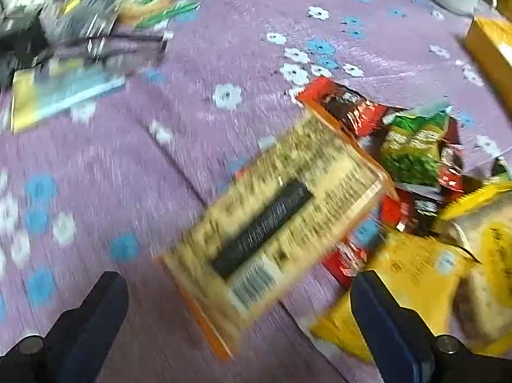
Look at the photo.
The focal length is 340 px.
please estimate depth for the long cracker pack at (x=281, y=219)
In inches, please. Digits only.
6.2
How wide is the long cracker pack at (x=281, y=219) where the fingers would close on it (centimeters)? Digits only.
5.5
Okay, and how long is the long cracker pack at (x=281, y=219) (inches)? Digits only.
4.6
